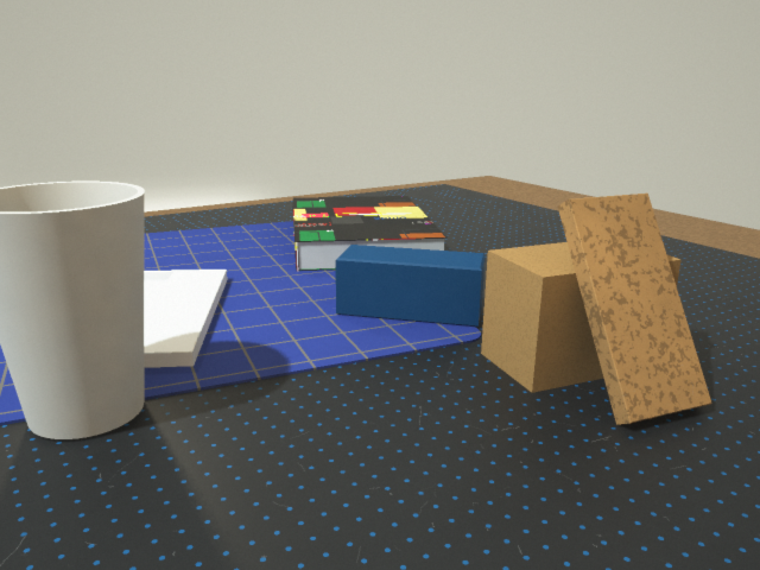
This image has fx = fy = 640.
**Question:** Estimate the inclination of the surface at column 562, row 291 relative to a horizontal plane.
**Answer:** 90°.

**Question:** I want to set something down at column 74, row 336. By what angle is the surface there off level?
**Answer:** 84°.

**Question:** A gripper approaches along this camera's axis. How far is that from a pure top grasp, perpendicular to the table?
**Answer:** 71°.

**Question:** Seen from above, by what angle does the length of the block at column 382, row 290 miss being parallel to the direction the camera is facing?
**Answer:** 78°.

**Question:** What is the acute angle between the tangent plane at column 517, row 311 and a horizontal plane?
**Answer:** 90°.

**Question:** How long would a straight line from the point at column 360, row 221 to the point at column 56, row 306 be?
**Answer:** 14.4 inches.

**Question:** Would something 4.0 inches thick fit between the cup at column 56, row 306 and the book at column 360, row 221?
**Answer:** Yes.

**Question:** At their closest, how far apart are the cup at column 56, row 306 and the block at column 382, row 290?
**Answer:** 5.7 inches.

